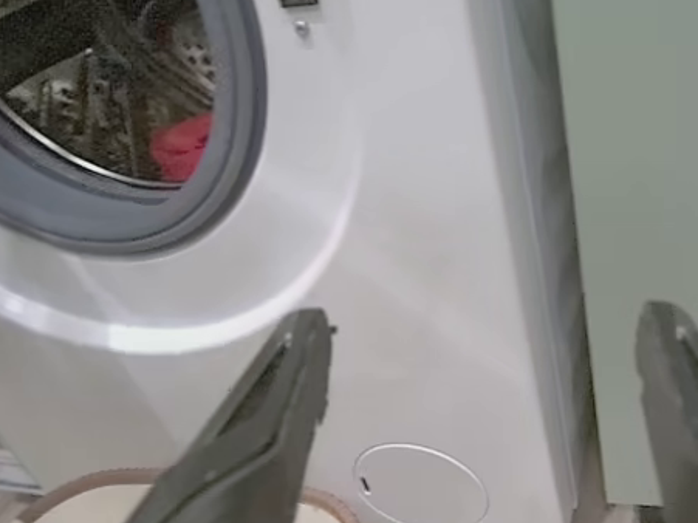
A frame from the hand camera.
**Question:** For this photo, is the spot at 534,283 or the spot at 392,468 closer to the camera? Answer in JSON.
**Answer:** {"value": "spot at 534,283"}

**Question:** For this photo, is the spot at 158,138 or the spot at 448,350 closer to the camera? Answer in JSON.
**Answer:** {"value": "spot at 448,350"}

**Question:** For this photo, is the spot at 102,160 or the spot at 568,50 closer to the camera? Answer in JSON.
**Answer:** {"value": "spot at 568,50"}

**Question:** How far is the spot at 448,350 to the spot at 158,138? (Unit: millimetres) Roughly is fine. Answer in JSON.
**Answer:** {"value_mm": 343}

